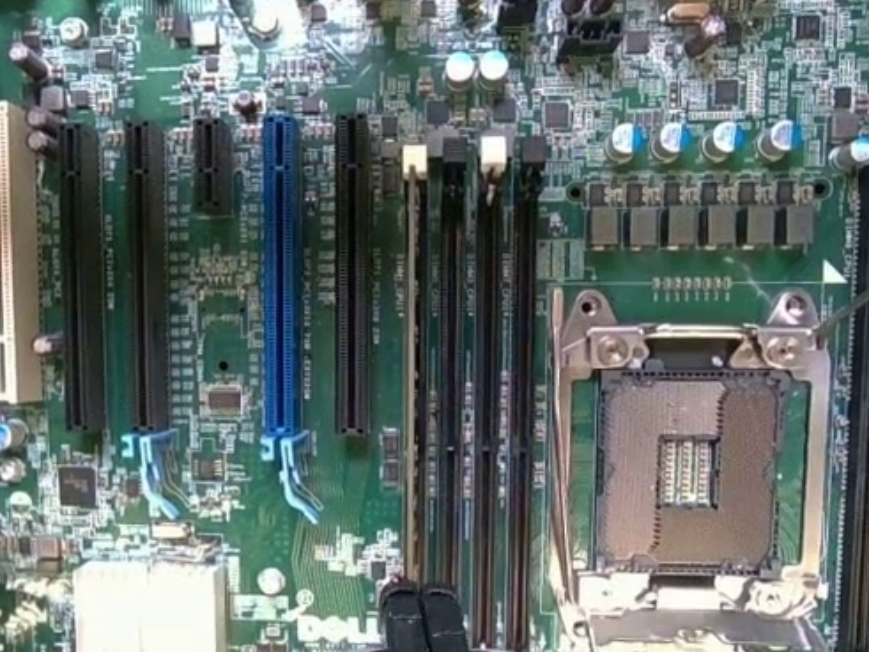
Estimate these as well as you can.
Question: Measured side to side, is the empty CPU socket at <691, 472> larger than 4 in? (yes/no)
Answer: No

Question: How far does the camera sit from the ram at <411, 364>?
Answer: 18.4 cm

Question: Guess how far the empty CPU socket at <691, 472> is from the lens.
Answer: 19.9 cm

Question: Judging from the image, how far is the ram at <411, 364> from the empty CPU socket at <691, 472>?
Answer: 8.8 cm

